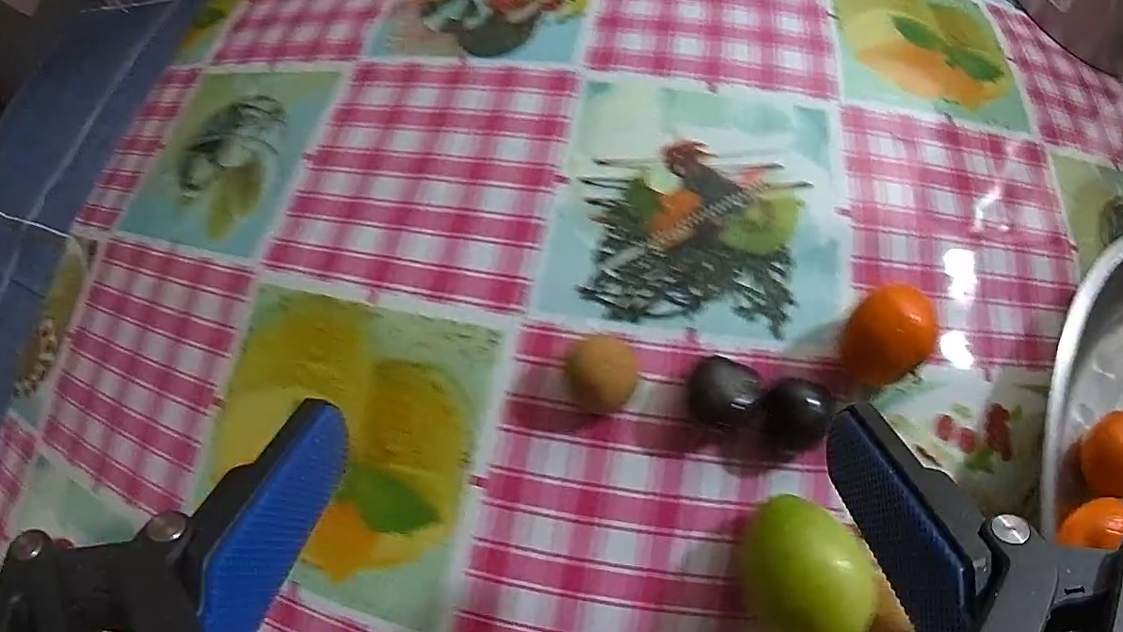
Facing the camera, which way do I nudge the green fruit near <809, 575> so it gets nearer the small tan fruit near <601, 369>, my left or right?
=> right
If someone viewed this photo upside down, would the green fruit near <809, 575> look lower than the small tan fruit near <601, 369> to them?
=> no
Suppose the small tan fruit near <601, 369> and the green fruit near <809, 575> switched positions. On which side of the small tan fruit near <601, 369> would the green fruit near <809, 575> then be, right or left?
=> left
